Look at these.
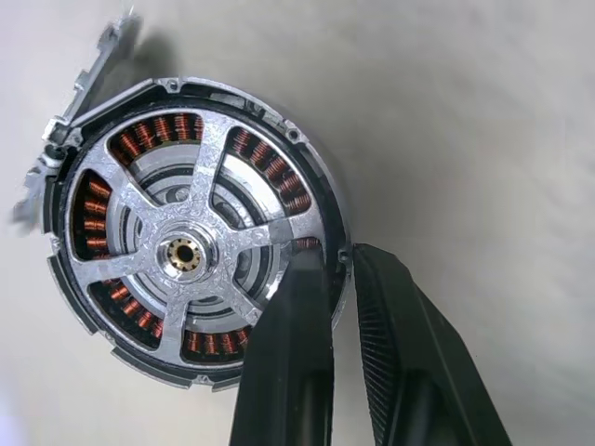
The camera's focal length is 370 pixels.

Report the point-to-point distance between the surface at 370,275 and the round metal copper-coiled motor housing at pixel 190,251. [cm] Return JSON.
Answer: {"value_cm": 5.1}
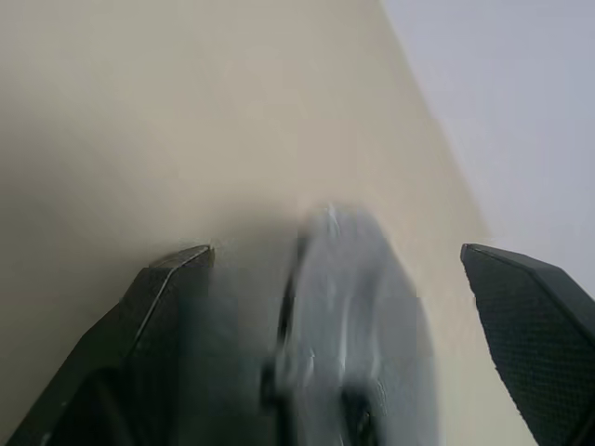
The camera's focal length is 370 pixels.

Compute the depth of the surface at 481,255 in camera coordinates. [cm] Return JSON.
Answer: {"value_cm": 9.3}
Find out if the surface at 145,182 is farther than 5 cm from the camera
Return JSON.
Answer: {"value": true}
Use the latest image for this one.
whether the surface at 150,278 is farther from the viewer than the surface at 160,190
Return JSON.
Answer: {"value": false}
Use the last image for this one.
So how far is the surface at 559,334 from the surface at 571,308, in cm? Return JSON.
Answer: {"value_cm": 0.5}
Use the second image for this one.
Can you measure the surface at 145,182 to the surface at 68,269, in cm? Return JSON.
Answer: {"value_cm": 2.9}
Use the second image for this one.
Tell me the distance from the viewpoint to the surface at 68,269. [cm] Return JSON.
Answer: {"value_cm": 7.7}
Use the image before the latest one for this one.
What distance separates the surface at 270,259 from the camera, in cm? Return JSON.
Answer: {"value_cm": 10.2}
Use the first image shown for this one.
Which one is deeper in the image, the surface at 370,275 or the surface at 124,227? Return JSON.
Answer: {"value": "surface at 124,227"}
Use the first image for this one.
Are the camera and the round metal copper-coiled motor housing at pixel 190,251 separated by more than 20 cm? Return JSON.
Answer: {"value": false}
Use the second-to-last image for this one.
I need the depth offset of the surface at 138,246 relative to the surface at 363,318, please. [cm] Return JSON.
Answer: {"value_cm": 2.5}
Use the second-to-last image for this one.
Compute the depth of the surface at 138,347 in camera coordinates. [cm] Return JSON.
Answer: {"value_cm": 10.5}
